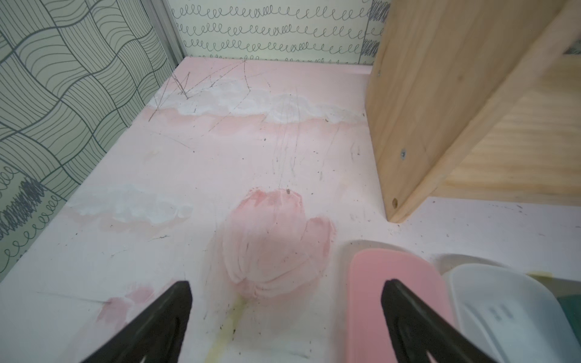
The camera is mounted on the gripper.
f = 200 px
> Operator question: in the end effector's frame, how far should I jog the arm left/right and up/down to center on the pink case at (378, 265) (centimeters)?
right by 8.4 cm; down by 6.4 cm
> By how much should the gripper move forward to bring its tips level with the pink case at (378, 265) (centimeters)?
7.0 cm
